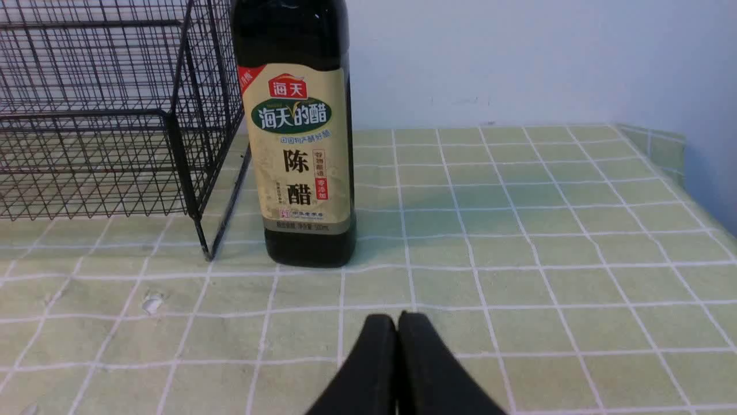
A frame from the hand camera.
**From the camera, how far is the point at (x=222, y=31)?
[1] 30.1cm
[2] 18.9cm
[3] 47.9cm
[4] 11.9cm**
[3] 47.9cm

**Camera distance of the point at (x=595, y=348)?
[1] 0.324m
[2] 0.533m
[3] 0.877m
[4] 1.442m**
[1] 0.324m

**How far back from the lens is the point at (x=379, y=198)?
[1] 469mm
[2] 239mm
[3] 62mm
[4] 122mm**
[1] 469mm

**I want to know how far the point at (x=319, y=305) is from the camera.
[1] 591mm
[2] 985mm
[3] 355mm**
[3] 355mm

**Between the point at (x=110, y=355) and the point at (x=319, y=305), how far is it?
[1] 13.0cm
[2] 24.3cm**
[1] 13.0cm

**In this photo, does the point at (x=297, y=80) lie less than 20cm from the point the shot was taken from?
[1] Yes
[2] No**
[2] No

